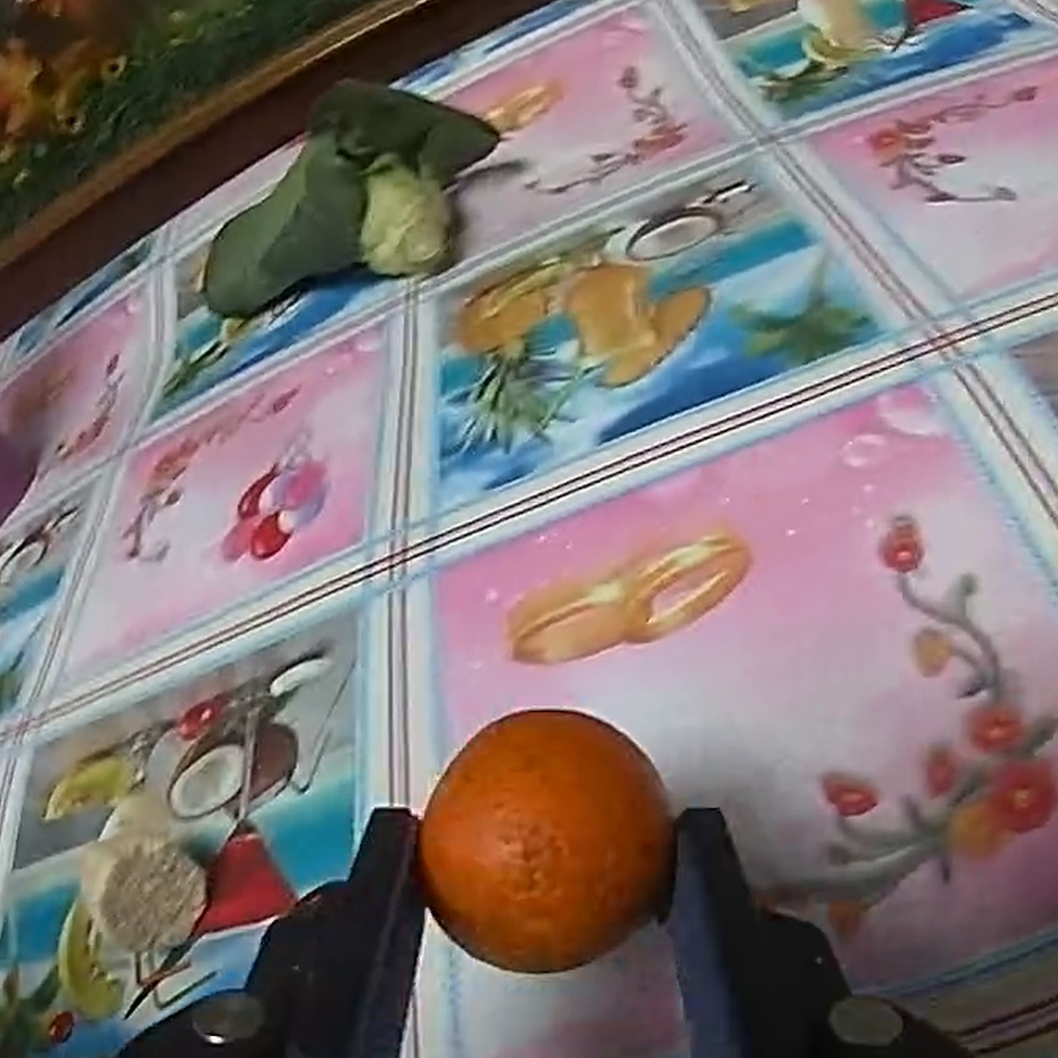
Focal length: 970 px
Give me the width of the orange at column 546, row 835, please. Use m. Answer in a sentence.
The estimated width of the orange at column 546, row 835 is 0.030 m.
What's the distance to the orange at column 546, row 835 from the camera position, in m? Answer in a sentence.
The orange at column 546, row 835 appears at a camera distance of 0.107 m.
